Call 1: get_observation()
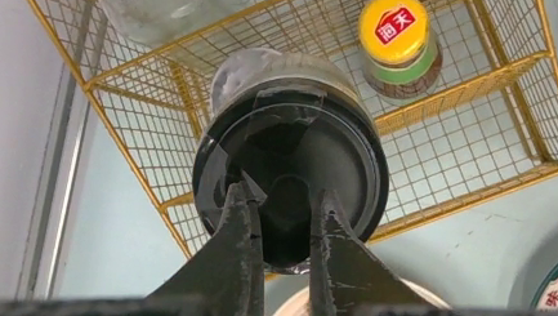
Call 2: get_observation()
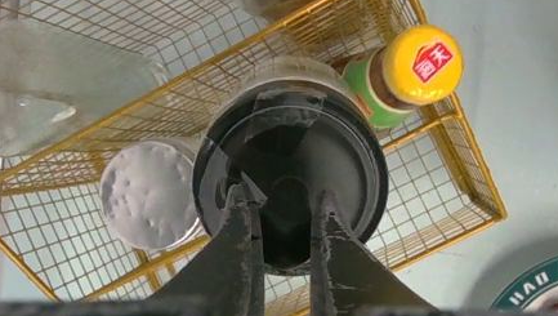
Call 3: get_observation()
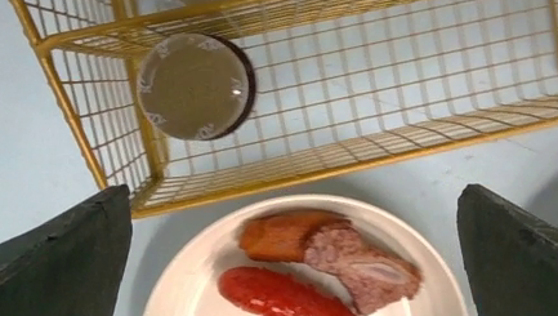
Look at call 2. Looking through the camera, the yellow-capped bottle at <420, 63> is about 7.9 inches away.
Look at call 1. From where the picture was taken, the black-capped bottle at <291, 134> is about 6.3 inches away.
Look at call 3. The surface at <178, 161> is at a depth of 13.5 inches.
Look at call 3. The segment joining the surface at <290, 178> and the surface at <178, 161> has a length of 5.1 inches.
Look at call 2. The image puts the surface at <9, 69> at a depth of 9.5 inches.
